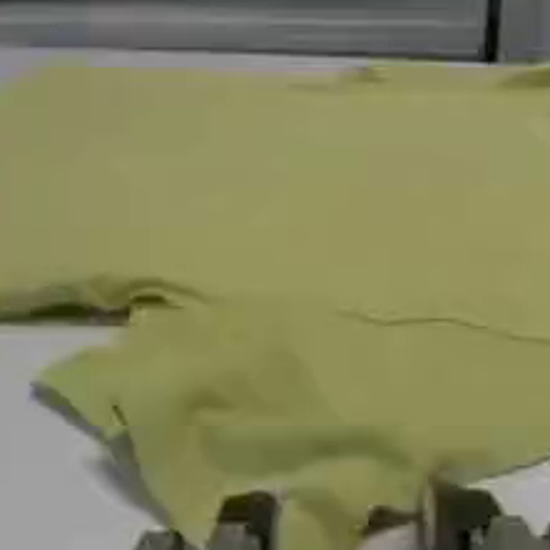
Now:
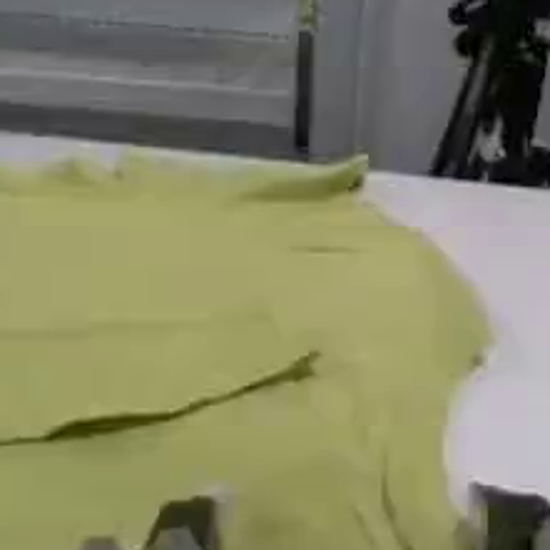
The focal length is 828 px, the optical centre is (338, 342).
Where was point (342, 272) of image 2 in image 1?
out of view
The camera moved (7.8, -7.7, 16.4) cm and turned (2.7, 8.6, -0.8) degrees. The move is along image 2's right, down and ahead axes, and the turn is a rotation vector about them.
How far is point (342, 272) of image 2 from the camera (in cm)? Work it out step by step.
In image 1: out of view, so can't triangulate
Depth by eye ≈ 39.7 cm
